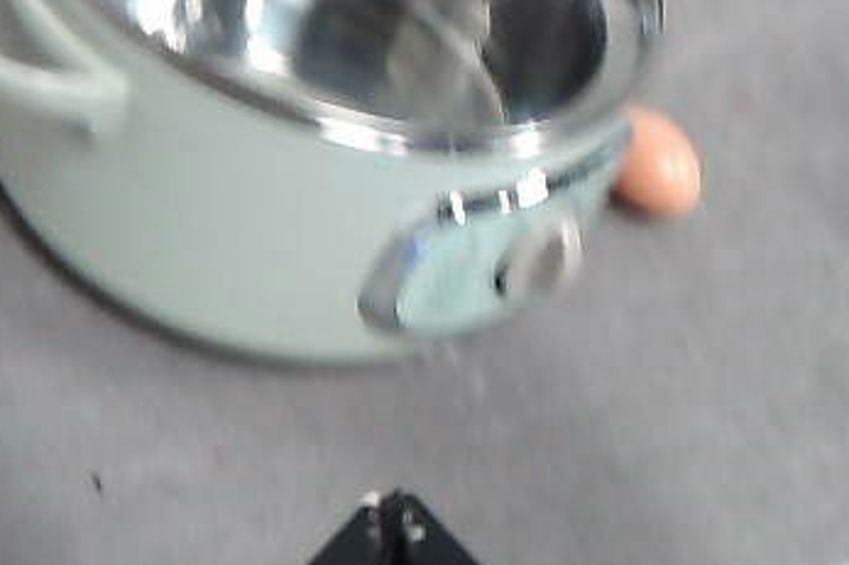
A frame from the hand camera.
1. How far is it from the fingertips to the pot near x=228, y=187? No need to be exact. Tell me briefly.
Something like 22 cm.
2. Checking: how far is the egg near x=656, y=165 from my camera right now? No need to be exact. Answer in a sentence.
The depth is 55 cm.
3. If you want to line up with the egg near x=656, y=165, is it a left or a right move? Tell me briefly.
From what I can see, right.
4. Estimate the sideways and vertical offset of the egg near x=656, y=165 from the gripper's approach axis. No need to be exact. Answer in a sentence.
The gripper should go 13 cm to the right and 5 cm down.
